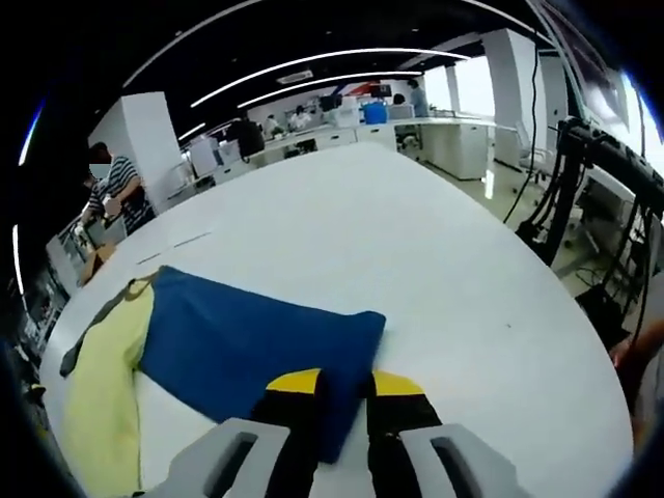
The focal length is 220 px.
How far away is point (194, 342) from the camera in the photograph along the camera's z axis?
0.523 feet

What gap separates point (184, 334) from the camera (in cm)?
16.9

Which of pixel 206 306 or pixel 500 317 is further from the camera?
pixel 206 306

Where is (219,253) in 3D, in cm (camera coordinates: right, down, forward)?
(-19.0, -2.3, 30.7)

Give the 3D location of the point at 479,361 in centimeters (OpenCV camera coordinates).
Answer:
(8.7, 5.8, 10.9)

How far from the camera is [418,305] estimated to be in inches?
6.17

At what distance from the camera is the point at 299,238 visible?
0.929 ft

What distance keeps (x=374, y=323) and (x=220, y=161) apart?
261.3cm

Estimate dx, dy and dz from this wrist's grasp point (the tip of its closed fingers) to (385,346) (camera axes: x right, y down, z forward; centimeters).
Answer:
(1.8, -0.4, 1.0)

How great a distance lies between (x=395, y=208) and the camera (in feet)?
0.957

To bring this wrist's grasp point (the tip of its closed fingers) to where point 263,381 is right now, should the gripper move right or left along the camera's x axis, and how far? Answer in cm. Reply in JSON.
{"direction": "left", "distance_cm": 6.0}

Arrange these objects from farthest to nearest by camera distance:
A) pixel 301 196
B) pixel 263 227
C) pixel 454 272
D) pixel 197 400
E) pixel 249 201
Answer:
pixel 249 201, pixel 301 196, pixel 263 227, pixel 454 272, pixel 197 400

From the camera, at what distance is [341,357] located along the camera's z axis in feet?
0.409

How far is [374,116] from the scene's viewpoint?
186.4 centimetres

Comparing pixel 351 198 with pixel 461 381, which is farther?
pixel 351 198

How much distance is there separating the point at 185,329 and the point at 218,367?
0.244ft

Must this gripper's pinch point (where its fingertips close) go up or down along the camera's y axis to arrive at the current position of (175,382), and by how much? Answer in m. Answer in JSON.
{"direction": "down", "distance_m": 0.039}

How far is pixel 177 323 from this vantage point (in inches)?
7.23

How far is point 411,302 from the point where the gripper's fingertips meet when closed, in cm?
6.2

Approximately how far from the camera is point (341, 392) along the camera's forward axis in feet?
0.342

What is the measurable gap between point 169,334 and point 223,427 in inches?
7.28

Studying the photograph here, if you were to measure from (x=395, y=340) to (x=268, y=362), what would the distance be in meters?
0.087

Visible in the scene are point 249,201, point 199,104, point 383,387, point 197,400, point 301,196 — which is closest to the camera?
point 383,387

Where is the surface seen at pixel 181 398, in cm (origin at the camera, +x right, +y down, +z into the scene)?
(-12.4, 10.1, 11.5)

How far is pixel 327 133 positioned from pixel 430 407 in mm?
2263

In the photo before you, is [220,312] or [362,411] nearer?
[362,411]

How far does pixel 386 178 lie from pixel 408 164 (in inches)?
4.61
